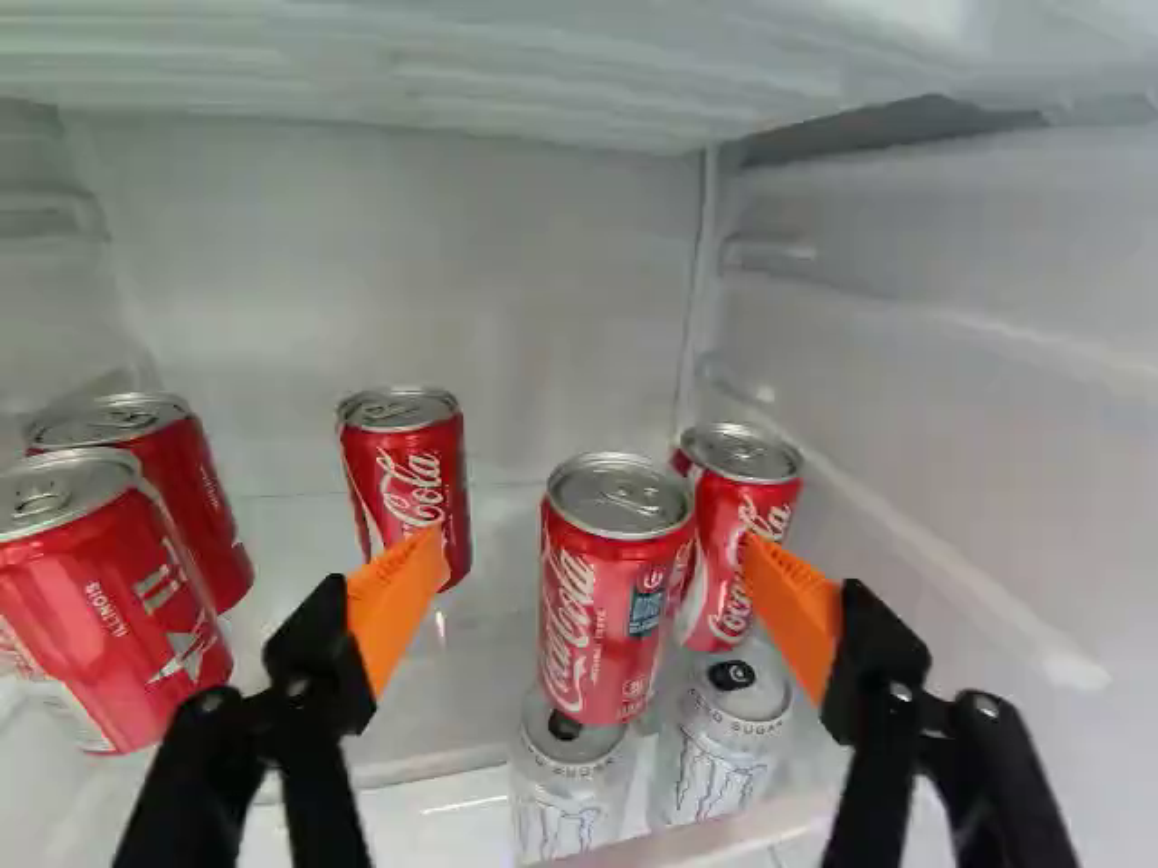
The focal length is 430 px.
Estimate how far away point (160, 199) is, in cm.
24.1
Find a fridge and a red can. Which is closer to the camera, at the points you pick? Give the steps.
Fridge: at (625, 225), depth ≈ 31.4 cm
Red can: at (617, 510), depth ≈ 14.7 cm
Compare the depths: 14.7 < 31.4
Closer to the camera: red can
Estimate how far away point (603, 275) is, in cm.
32.4
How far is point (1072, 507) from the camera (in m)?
0.129
